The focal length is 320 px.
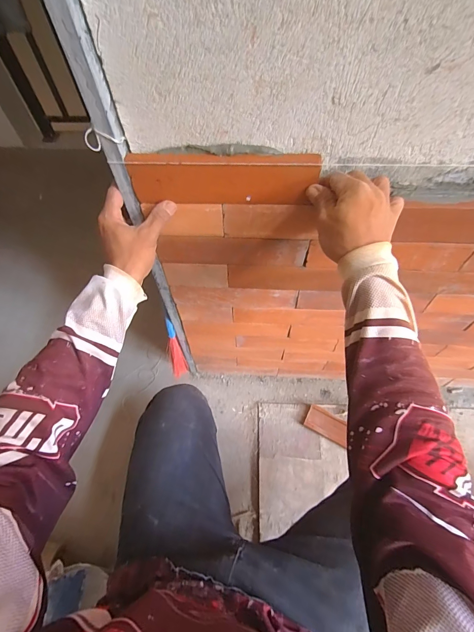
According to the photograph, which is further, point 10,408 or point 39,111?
point 39,111

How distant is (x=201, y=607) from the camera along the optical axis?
378 mm

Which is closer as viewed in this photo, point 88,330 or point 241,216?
point 88,330

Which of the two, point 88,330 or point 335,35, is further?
point 88,330

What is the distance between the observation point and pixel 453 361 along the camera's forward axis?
0.780 metres

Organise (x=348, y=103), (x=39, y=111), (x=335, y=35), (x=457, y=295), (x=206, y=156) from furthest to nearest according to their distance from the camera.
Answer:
(x=39, y=111) > (x=457, y=295) > (x=206, y=156) > (x=348, y=103) > (x=335, y=35)

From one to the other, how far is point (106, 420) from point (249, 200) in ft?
2.419

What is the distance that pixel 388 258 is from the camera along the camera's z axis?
33.8cm

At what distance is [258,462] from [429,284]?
575 millimetres

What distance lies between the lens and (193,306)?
64.4cm

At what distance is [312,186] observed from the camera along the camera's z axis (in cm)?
38.4

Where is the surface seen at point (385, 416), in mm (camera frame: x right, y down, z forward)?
(141, 95, 310)

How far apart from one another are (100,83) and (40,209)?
4.172ft

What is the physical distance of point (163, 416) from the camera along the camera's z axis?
64.1 centimetres

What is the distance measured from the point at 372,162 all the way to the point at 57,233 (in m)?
1.316

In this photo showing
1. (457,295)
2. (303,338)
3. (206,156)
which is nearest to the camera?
(206,156)

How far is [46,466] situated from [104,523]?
1.914 ft

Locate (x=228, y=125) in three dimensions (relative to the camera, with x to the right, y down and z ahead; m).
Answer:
(-0.009, -0.213, 0.357)

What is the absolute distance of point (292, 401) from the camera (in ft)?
2.979

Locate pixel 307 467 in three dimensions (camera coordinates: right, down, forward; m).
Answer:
(0.176, 0.378, 0.817)

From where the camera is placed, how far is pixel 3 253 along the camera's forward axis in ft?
4.070

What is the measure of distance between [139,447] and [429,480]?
508 mm

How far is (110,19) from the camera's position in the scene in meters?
0.281
